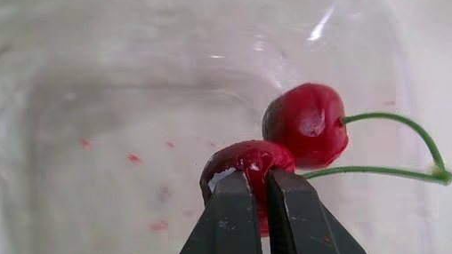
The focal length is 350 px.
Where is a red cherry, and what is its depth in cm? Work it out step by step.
Pixel: (302, 119)
Edges: (279, 98), (342, 150)
Apparent size = √((342 − 279)² + (150 − 98)²) = 82 px
Actual size ≈ 2.6 cm
Distance from the camera = focal length × actual size ÷ apparent size = 350 × 2.6 ÷ 82 = 11.1 cm
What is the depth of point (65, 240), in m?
0.14
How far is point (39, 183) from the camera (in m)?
0.14
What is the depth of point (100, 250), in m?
0.15
